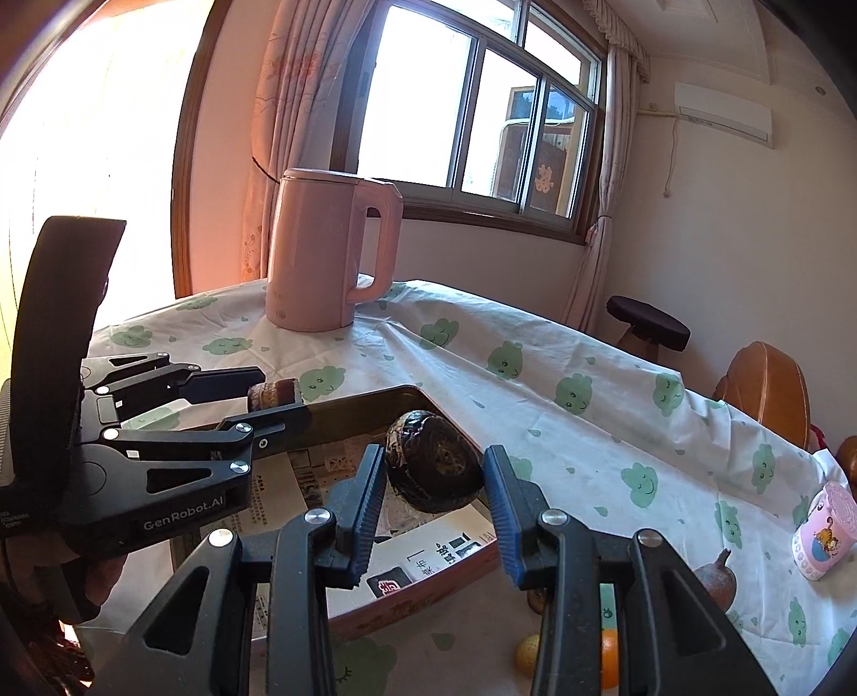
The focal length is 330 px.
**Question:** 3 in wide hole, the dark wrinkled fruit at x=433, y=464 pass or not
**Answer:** Yes

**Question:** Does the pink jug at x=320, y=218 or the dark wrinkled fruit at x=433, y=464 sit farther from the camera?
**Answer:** I think the pink jug.

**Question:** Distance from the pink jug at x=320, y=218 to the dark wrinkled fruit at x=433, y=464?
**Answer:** That's roughly 0.364 m.

